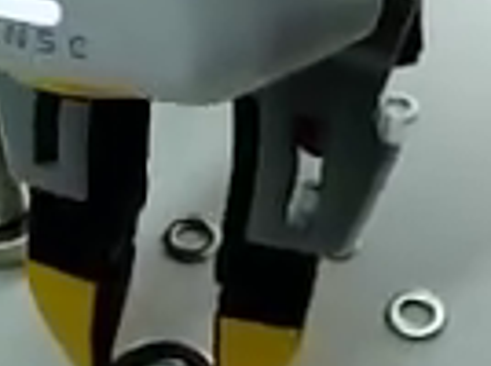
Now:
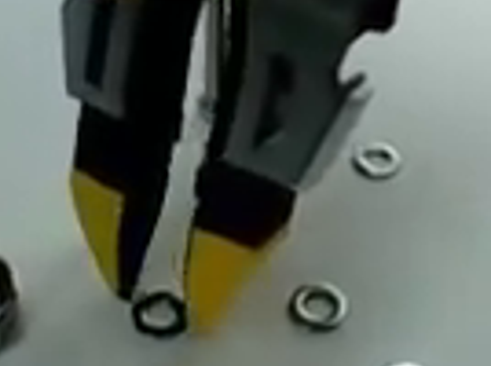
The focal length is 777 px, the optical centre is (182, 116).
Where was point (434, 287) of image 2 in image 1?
[440, 244]
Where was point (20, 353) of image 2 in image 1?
hidden
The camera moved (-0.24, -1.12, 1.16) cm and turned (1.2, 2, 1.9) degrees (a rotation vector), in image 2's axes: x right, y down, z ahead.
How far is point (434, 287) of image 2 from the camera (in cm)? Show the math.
Same point in image 1: (440, 244)
Lens distortion: too large to triangulate
Depth by eye ≈ 25.6 cm
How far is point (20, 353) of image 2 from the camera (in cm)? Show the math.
Same point in image 1: hidden, so can't triangulate
Depth by eye ≈ 23.4 cm
